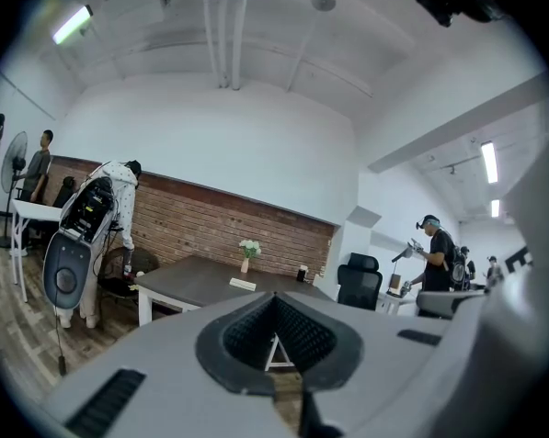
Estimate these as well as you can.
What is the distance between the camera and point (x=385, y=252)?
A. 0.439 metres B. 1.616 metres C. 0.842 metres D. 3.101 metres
B. 1.616 metres
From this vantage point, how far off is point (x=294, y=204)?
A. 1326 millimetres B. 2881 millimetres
A. 1326 millimetres
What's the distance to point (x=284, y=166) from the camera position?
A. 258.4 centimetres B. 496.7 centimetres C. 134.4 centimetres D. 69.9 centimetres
C. 134.4 centimetres
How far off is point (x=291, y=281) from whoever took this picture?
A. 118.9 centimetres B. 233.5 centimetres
A. 118.9 centimetres
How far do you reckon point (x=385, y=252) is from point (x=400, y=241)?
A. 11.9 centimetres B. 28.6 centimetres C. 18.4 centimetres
B. 28.6 centimetres
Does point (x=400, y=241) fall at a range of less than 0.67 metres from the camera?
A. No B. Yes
A. No
